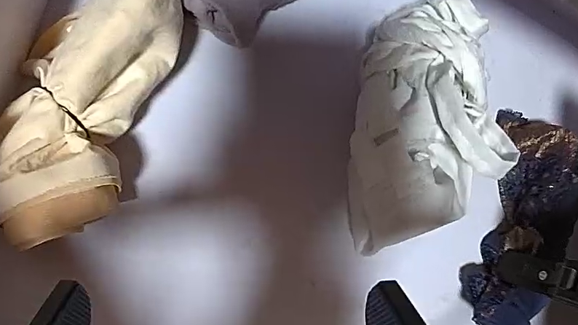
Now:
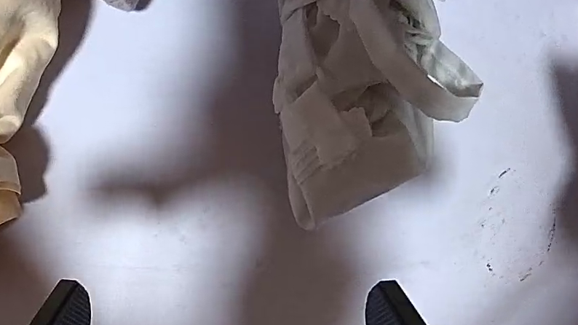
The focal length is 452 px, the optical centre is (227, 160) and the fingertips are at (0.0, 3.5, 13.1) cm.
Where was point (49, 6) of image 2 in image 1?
[177, 30]
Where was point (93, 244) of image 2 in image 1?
[166, 247]
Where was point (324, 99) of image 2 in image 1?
[402, 150]
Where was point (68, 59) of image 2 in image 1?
[172, 78]
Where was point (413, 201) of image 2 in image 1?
[444, 241]
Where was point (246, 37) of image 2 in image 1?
[324, 84]
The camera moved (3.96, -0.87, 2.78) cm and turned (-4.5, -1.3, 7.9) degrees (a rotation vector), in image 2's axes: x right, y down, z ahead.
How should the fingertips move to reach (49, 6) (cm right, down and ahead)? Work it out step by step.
Same point in image 1: (177, 30)
Lens distortion: too large to triangulate
Estimated depth ≈ 16.3 cm
Right of the camera ≈ -7.1 cm
Down from the camera ≈ -6.2 cm
From the fingertips = (right, down, depth) − fingertips = (-7.1, -6.2, 16.3) − (0.0, 3.5, 13.1) = (-7.1, -9.7, 3.2) cm
Between the fingers? no
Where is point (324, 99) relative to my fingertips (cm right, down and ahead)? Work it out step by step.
Same point in image 1: (402, 150)
Lens distortion: too large to triangulate
Estimated depth ≈ 16.8 cm
Right of the camera = (x − centre x) × depth ÷ focal length = (324 − 227) × 16.8 ÷ 452 = 3.6 cm
Down from the camera = (y − centre y) × depth ÷ focal length = (99 − 160) × 16.8 ÷ 452 = -2.3 cm
From the fingertips = (right, down, depth) − fingertips = (3.6, -2.3, 16.8) − (0.0, 3.5, 13.1) = (3.6, -5.8, 3.7) cm
Between the fingers? no
